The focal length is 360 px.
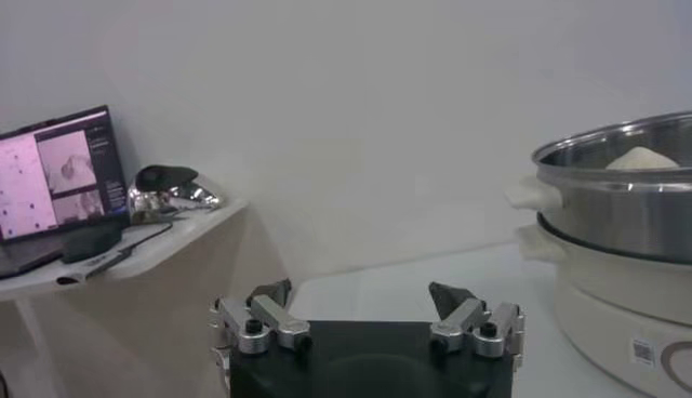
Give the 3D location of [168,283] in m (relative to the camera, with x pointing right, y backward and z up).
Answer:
(-0.430, -0.847, -0.199)

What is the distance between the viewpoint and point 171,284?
84.6 cm

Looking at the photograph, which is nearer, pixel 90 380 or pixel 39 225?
pixel 39 225

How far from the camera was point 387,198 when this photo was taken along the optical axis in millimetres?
730

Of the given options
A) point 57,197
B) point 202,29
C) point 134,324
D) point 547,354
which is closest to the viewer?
point 547,354

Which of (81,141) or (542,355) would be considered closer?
(542,355)

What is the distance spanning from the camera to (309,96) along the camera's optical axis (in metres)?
0.702

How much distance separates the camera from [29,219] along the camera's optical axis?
77.5 centimetres

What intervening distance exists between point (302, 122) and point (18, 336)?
97.5 cm

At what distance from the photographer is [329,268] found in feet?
2.574

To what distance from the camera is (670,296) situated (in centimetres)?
26.8

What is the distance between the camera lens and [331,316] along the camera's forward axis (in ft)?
2.034

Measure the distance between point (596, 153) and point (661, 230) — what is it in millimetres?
210

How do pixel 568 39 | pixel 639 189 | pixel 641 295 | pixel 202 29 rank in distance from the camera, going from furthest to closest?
pixel 202 29 > pixel 568 39 > pixel 641 295 > pixel 639 189

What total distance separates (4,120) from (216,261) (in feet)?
1.884

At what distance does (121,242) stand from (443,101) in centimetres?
61.8

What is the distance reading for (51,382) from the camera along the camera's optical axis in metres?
0.972

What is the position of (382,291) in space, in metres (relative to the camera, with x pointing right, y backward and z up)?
(0.064, -0.657, -0.167)

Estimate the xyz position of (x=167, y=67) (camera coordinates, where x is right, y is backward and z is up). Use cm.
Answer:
(-37.1, -72.4, 27.2)

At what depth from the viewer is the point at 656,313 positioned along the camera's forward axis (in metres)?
0.281

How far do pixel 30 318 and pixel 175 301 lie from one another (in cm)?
42.1

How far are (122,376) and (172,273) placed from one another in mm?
366

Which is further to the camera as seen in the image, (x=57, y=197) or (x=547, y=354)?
(x=57, y=197)
